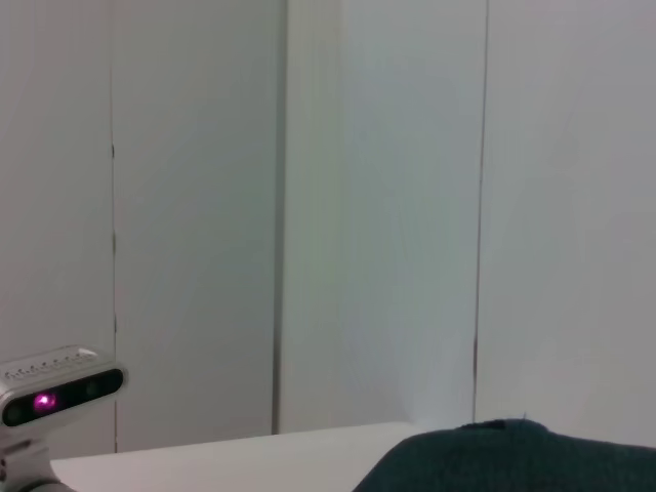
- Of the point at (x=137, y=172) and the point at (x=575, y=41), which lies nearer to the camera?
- the point at (x=575, y=41)
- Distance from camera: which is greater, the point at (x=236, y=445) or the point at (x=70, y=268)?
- the point at (x=70, y=268)
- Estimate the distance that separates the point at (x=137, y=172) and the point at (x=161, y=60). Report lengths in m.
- 0.26 m
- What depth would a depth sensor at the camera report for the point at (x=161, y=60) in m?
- 1.41 m
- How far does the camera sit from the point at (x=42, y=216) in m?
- 1.40 m
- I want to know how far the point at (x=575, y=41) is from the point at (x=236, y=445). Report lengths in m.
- 0.60 m
